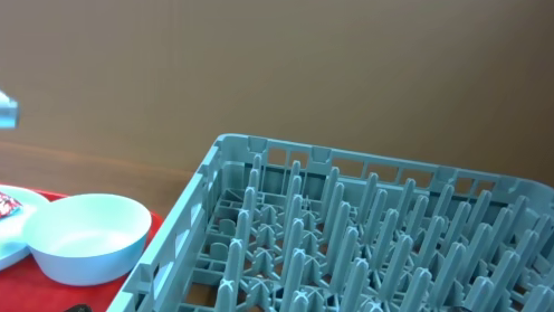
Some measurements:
Query: Let me know whether the blue bowl exceeds 20 cm in width. Write 1 for yes and 0 for no.
Result: 0
